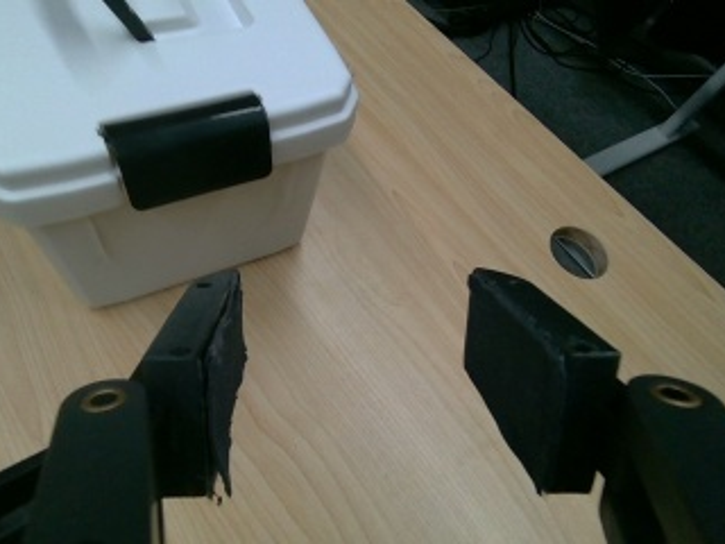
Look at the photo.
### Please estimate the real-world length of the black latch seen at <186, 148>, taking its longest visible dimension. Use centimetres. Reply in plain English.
Along its longest axis, the black latch seen at <186, 148> measures 6.5 cm.

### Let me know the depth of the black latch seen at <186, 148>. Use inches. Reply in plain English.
The distance from the camera to the black latch seen at <186, 148> is 8.2 in.

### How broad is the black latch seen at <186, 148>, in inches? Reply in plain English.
The width across the black latch seen at <186, 148> works out to 1.4 in.

